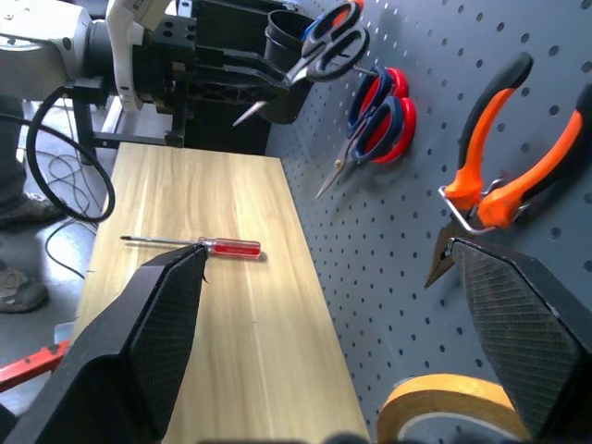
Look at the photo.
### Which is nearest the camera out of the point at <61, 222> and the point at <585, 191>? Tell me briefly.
The point at <585, 191>, it seems.

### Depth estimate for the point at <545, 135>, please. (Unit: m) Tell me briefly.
0.201 metres from the camera.

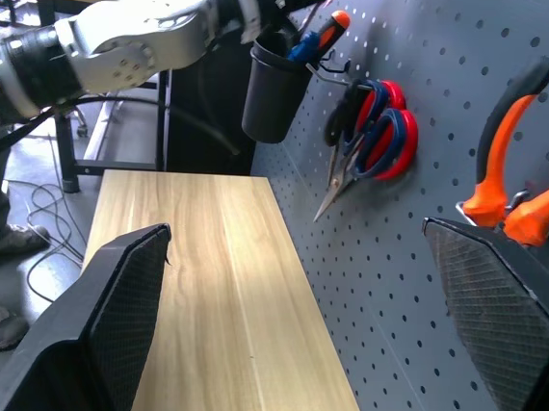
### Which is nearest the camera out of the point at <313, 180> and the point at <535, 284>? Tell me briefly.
The point at <535, 284>, it seems.

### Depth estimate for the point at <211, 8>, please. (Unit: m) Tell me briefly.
0.297 metres from the camera.

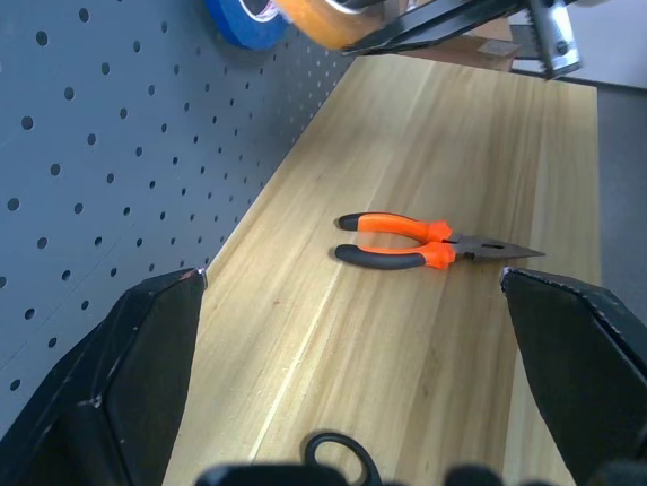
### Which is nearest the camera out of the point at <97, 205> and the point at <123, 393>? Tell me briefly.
The point at <123, 393>, it seems.

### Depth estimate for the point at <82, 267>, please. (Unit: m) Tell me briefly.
0.227 metres from the camera.

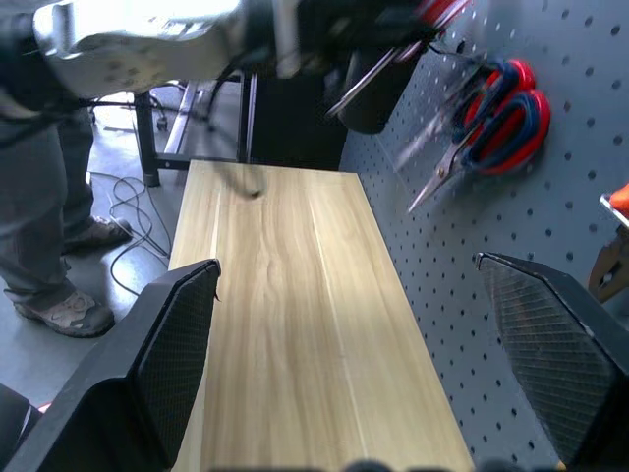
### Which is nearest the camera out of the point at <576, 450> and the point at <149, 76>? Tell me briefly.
The point at <576, 450>, it seems.

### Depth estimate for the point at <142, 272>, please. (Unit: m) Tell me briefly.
1.429 metres from the camera.

